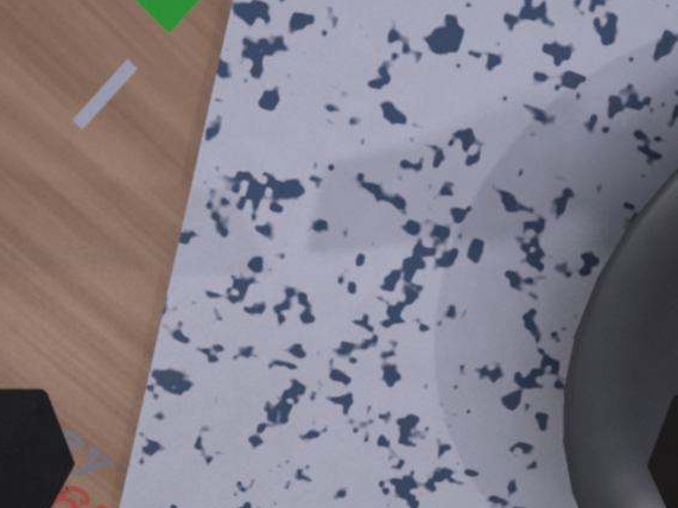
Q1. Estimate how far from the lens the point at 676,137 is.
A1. Its depth is about 15.0cm.

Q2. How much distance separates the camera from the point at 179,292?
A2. Approximately 16.9cm.

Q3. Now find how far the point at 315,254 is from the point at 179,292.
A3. Looks like 4.0cm.

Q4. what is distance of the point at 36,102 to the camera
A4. 16.1cm, roughly.

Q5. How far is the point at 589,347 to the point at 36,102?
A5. About 15.8cm.

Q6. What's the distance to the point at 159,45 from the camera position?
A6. The point at 159,45 sits about 15.6cm away.

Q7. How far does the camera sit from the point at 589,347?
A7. Roughly 14.2cm from the viewpoint.

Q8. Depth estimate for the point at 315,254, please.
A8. 16.4cm, roughly.

